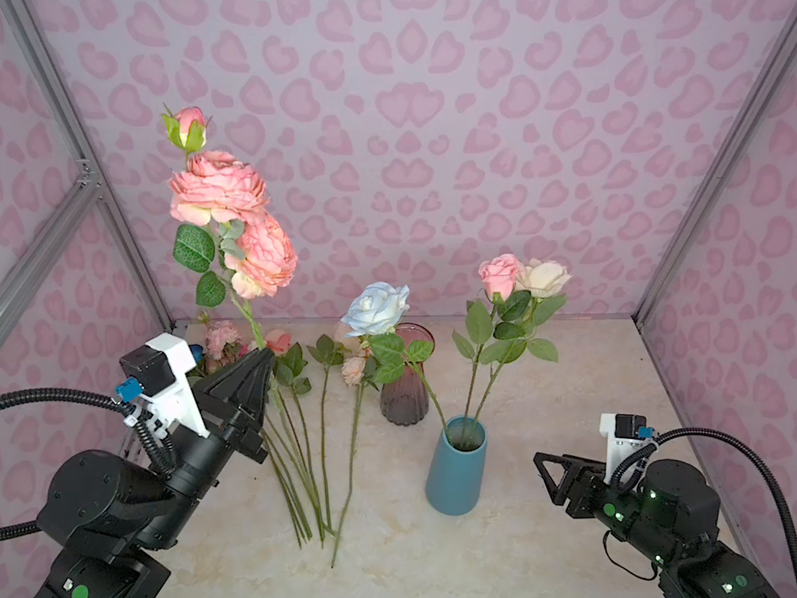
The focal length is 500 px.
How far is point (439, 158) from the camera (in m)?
0.96
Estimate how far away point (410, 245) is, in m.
1.11
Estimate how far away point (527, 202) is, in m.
1.03
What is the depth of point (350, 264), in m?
1.14
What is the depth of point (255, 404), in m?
0.50
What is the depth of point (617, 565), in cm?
62.3
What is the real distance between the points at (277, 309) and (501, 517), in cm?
72.1
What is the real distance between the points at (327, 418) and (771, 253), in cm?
87.4
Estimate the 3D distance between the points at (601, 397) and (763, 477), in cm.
51.9
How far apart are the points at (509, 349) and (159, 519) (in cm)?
50.8
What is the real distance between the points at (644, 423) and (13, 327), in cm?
88.3
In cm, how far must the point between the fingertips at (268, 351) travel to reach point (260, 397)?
4.8
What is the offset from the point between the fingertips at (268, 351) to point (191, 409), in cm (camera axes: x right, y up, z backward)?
-4.8, -5.2, 8.3
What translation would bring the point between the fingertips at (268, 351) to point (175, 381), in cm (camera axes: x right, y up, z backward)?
-5.7, -2.8, 9.4
